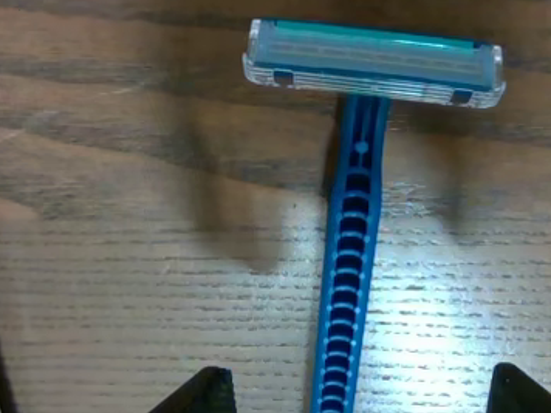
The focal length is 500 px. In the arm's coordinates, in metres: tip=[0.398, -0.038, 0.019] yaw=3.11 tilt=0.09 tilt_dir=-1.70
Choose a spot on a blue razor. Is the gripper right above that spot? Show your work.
Blue razor: at (347, 290)
Spot straight below the gripper: (342, 330)
Error right in the image ~ 0.001 m
Error up in the image ~ 0.011 m
Image right, in the arm's axes = (cos(yaw), sin(yaw)) = (cos(3.11), sin(3.11)) = (-1.000, 0.032)
Image up, in the arm's axes = (-sin(yaw), cos(yaw)) = (-0.032, -1.000)
Move = error right * image right + error up * image up = 0.001 * (-1.000, 0.032) + 0.011 * (-0.032, -1.000) = (-0.001, -0.011) m
Target = tip + move = (0.398, -0.038) + (-0.001, -0.011) = (0.397, -0.049) m
Distance to move = sqrt((-0.001)**2 + (-0.011)**2) = 0.011 m
Lined up (within 0.02 m)? 0.011 < 0.02, so yes
